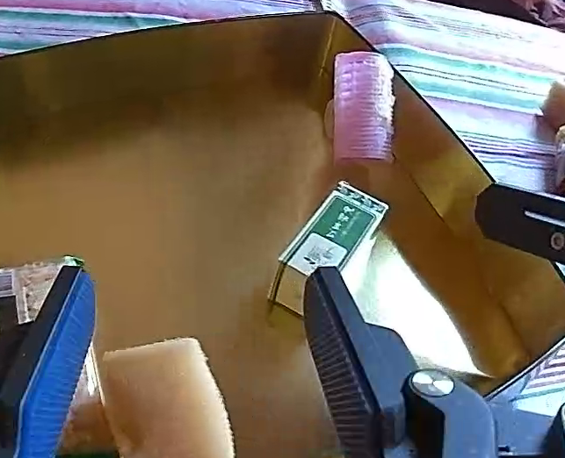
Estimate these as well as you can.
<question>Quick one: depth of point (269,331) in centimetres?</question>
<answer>26.7cm</answer>
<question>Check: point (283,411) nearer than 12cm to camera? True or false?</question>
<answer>False</answer>
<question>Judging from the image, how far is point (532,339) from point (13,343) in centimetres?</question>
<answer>26.4cm</answer>
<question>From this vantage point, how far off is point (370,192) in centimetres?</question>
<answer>33.5cm</answer>
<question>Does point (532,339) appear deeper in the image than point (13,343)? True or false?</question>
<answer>True</answer>
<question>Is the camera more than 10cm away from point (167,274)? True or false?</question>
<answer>True</answer>
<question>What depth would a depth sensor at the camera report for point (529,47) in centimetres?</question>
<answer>51.6cm</answer>
